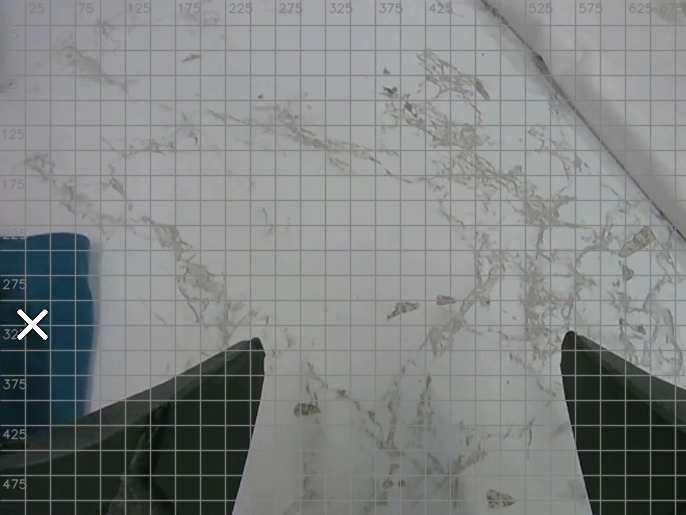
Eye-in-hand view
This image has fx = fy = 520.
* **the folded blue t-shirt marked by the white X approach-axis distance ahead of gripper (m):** 0.043
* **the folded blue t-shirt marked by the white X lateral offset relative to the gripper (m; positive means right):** -0.157
